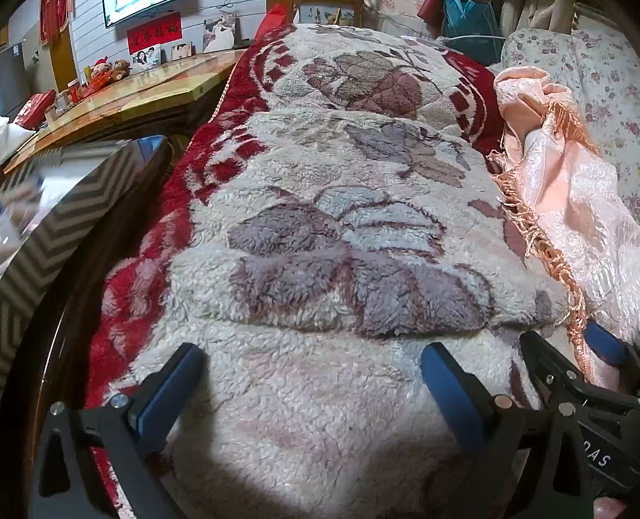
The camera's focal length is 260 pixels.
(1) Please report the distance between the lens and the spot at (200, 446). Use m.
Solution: 0.074
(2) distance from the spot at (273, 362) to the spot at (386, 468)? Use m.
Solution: 0.064
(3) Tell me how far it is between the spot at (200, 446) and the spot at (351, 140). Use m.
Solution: 0.253
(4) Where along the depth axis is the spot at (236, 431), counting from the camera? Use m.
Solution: 0.081
